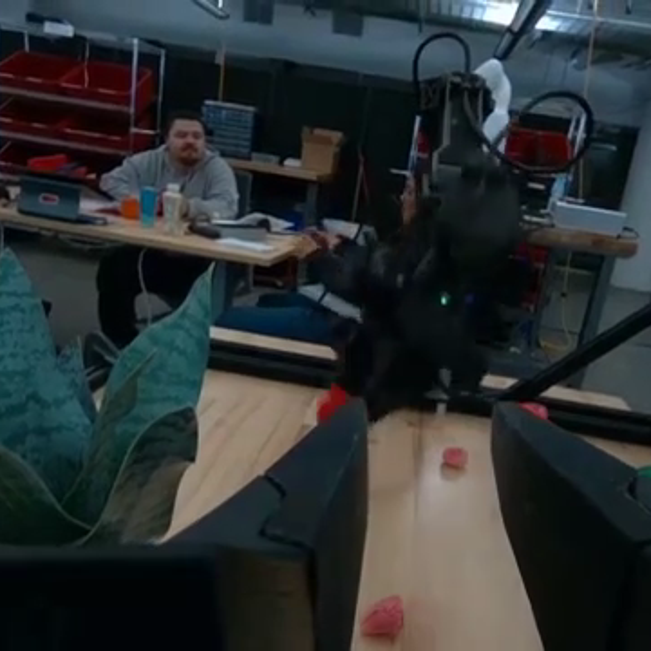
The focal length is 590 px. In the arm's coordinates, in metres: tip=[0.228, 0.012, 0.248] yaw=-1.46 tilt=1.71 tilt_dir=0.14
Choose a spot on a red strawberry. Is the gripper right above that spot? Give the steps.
Red strawberry: pixel (384, 615)
Where the gripper would land: below the picture
Offset right in the picture ≈ 0.035 m
Offset up in the picture ≈ 0.251 m
Picture right, in the arm's axes = (cos(yaw), sin(yaw)) = (cos(-1.46), sin(-1.46)) = (0.111, -0.994)
Picture up, in the arm's axes = (-sin(yaw), cos(yaw)) = (0.994, 0.111)
Move = offset right × picture right + offset up × picture up = 0.035 × (0.111, -0.994) + 0.251 × (0.994, 0.111) = (0.253, -0.007) m
Target = tip + move = (0.228, 0.012) + (0.253, -0.007) = (0.481, 0.005) m
Length of the move = √(0.253² + (-0.007)²) = 0.253 m
Lined up (within 0.02 m)? 0.253 ≥ 0.02, so no
